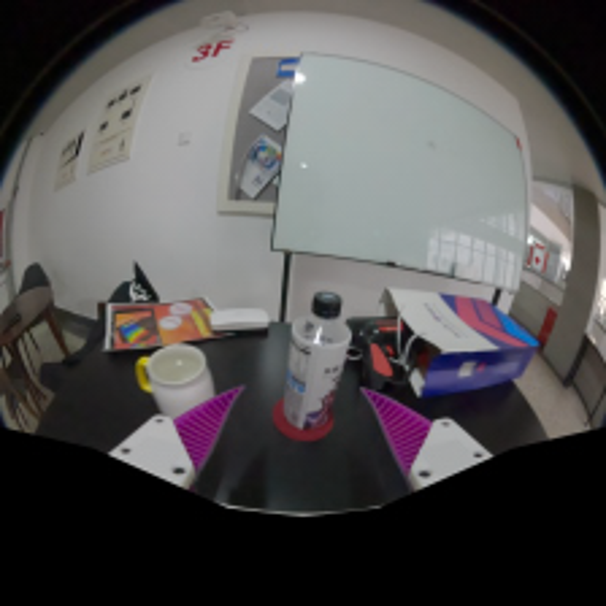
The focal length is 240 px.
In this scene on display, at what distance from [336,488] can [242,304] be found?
48.99 inches

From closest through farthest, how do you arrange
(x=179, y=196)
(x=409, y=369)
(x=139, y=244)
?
1. (x=409, y=369)
2. (x=179, y=196)
3. (x=139, y=244)

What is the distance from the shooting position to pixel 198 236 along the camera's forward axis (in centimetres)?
121.3

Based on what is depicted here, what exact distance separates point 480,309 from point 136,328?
0.896 metres

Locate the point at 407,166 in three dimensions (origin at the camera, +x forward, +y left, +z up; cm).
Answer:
(68.8, -37.3, 48.9)

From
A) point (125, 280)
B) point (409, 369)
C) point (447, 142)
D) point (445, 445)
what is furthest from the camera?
point (125, 280)

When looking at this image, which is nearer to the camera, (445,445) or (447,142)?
(445,445)

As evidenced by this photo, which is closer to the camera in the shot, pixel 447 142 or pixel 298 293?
pixel 447 142

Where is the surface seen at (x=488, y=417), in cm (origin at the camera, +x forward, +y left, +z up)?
(30.3, -35.9, -22.5)

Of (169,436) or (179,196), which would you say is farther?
(179,196)

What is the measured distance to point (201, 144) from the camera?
99.1cm

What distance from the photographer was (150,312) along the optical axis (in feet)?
1.669

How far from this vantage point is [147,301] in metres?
0.655

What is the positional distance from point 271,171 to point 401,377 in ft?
3.551

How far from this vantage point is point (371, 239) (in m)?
0.770

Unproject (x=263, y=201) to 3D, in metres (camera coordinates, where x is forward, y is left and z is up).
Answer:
(1.124, 0.202, 0.515)

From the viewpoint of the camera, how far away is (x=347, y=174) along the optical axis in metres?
0.707

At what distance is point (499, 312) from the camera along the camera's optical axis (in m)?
0.519

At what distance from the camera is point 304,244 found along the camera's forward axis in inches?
30.73

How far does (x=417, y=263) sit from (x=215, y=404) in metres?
0.838

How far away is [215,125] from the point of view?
3.109ft

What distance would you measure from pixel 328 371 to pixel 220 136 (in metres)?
1.302

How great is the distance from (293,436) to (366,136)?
886mm
